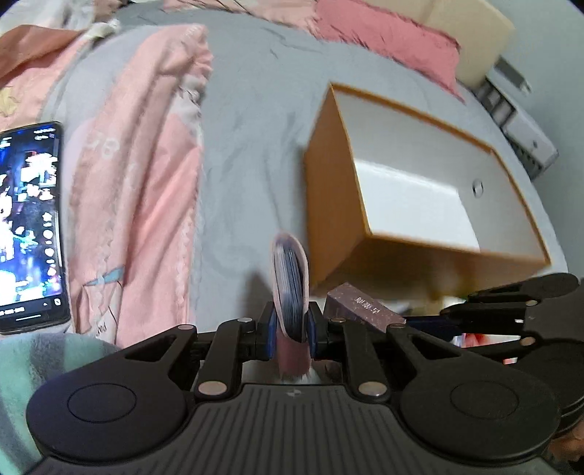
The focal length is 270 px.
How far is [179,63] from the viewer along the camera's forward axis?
0.758 feet

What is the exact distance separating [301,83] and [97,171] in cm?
46.5

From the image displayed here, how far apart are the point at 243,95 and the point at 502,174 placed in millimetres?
450

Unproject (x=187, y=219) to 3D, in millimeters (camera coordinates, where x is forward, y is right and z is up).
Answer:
(258, -107, 26)

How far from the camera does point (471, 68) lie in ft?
3.223

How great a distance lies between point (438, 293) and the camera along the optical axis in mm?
271

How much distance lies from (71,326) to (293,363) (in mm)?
151

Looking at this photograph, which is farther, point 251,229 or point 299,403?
point 251,229

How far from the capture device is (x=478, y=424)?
0.039 metres

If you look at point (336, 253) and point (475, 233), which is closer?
point (336, 253)

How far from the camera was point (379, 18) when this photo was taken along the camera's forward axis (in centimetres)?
80.5

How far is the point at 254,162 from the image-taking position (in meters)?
0.339

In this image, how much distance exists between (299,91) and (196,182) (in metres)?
0.323

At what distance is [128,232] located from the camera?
188mm

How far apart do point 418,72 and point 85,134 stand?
3.678 ft

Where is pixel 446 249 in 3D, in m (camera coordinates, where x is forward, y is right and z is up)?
(0.184, 0.115, -0.003)

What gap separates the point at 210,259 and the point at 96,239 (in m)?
0.117

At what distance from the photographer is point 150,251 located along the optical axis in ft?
0.695

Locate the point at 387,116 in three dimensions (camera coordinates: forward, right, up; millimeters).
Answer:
(312, 121, 168)

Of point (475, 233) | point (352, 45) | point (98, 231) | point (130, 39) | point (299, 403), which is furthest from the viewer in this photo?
point (352, 45)

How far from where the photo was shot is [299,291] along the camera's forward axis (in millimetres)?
151

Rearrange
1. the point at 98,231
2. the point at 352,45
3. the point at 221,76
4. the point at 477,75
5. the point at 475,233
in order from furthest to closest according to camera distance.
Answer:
the point at 477,75 → the point at 352,45 → the point at 221,76 → the point at 475,233 → the point at 98,231

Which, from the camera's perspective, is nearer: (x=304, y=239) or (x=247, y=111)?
(x=304, y=239)
